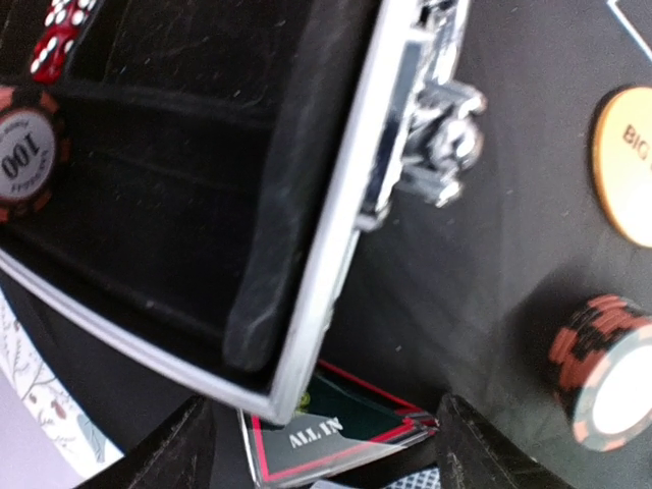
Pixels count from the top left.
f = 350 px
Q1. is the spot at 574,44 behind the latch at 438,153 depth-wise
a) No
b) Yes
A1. b

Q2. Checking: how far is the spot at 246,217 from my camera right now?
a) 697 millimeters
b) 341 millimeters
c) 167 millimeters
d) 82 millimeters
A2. d

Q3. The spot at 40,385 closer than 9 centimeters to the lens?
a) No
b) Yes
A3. a

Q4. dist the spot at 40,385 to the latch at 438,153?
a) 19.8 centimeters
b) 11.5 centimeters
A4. a

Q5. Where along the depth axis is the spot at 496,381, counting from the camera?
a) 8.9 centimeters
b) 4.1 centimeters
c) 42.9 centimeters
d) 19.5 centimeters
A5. a

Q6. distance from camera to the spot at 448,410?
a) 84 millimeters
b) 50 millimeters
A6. a

